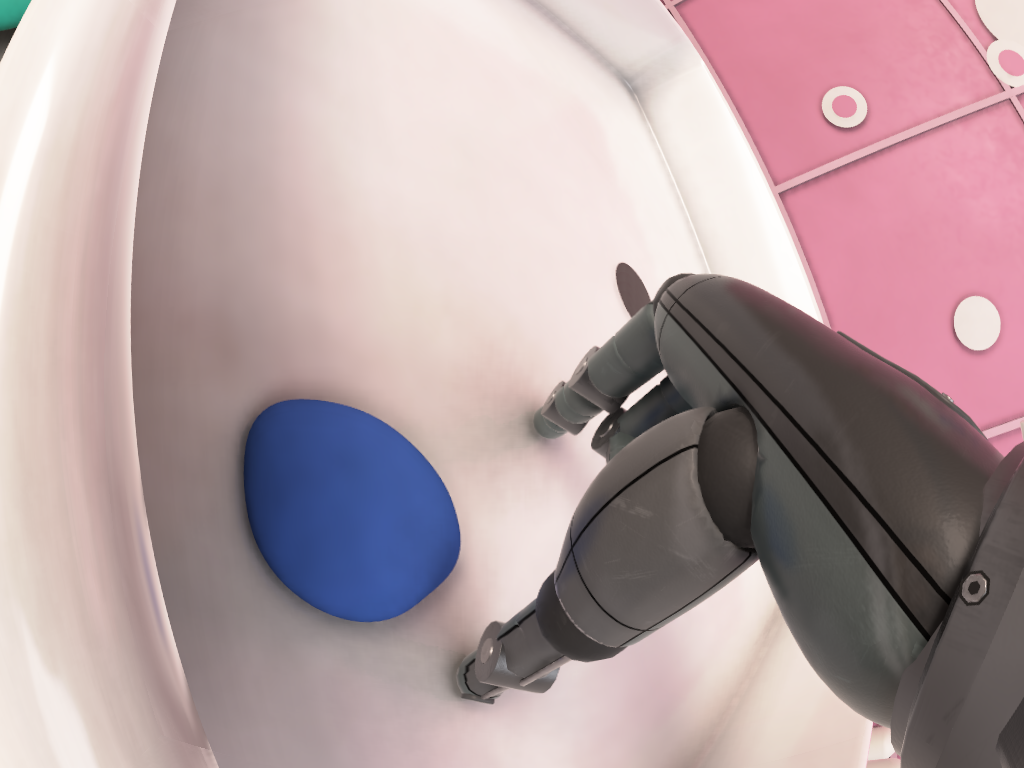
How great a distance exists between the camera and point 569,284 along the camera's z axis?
0.304m

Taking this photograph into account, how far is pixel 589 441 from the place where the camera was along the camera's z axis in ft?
0.883

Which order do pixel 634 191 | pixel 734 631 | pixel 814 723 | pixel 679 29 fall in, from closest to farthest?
pixel 814 723 < pixel 734 631 < pixel 634 191 < pixel 679 29

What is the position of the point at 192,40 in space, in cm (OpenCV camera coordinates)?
(-12.6, -13.6, 14.6)

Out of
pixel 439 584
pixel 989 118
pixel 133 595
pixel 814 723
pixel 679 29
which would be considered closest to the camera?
pixel 133 595

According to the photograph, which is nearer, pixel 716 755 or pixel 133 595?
pixel 133 595

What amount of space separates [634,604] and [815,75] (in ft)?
3.946

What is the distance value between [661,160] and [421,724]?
0.646 metres

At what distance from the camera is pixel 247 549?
125mm

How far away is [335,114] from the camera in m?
0.197

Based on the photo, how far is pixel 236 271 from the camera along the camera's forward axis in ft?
0.478

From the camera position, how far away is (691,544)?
83 millimetres

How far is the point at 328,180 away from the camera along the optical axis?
18.5cm

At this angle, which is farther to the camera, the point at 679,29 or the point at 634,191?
the point at 679,29

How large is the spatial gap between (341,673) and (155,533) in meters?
0.067

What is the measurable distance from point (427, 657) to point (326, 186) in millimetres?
176

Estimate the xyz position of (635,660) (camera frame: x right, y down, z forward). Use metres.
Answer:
(0.065, 0.147, 0.243)

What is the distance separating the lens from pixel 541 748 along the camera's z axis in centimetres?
17.7

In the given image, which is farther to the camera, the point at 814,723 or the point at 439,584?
the point at 814,723

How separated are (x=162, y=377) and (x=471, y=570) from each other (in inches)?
4.90

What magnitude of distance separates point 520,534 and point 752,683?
29.6cm

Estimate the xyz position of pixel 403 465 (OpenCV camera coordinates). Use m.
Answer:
(-0.032, 0.024, 0.152)

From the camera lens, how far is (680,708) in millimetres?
264
